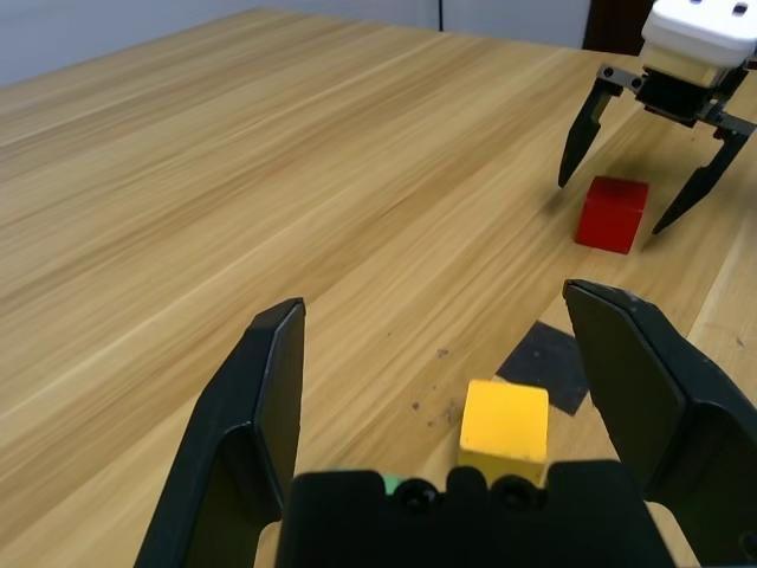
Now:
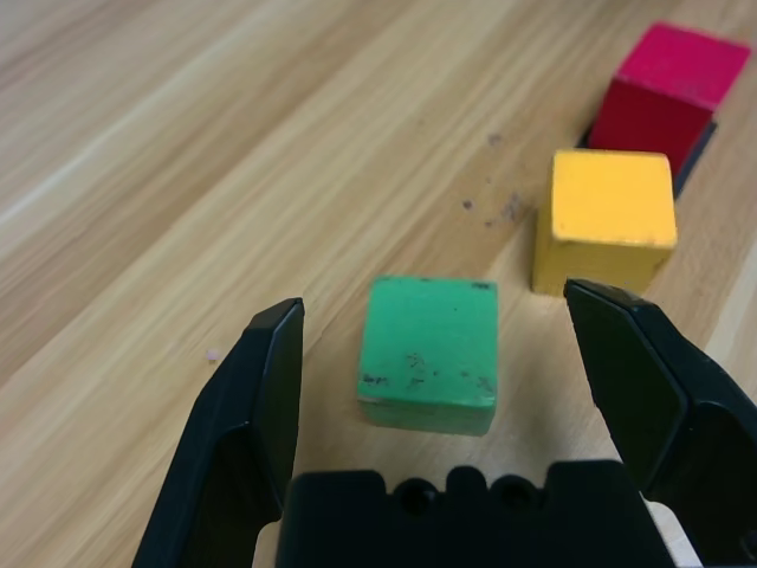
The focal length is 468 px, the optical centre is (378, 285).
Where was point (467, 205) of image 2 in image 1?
[415, 406]
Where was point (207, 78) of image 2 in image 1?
[233, 280]
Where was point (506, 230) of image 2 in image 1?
[443, 429]
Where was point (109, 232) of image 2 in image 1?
[136, 400]
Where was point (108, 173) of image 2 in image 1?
[144, 350]
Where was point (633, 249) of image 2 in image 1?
[517, 463]
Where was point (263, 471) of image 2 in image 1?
on the gripper
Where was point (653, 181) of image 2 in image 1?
[535, 408]
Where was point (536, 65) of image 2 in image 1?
[480, 295]
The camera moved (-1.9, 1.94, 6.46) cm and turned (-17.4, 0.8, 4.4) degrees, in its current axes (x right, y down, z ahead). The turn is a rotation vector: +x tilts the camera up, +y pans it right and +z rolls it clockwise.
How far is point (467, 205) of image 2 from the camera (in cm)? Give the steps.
Match in image 1: (415, 406)
Lens distortion: small
Without the rotation = (415, 406) rotated by (17.4, -0.8, -4.4) degrees = (411, 259)
Parallax in x = 411 - 467 = -56 px
Pixels from centre = 411 - 378 = 33 px
Depth = (focal length × move right - pixels from centre × move ahead) / parallax = (468 × (-1.9) - 33 × 6.46) / (-56) = (-889.2 - 213.18) / (-56) = -1102.38 / (-56) = 19.7 cm
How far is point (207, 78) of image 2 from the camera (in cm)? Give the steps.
Match in image 1: (233, 280)
Lens distortion: small
Without the rotation = (233, 280) rotated by (17.4, -0.8, -4.4) degrees = (213, 145)
Parallax in y = 145 - 78 = 67 px
Pixels from centre = 145 - 285 = -140 px
Depth = (focal length × move down - pixels from centre × move ahead) / parallax = (468 × 1.94 - (-140) × 6.46) / 67 = (907.92 - (-904.4)) / 67 = 1812.32 / 67 = 27.0 cm
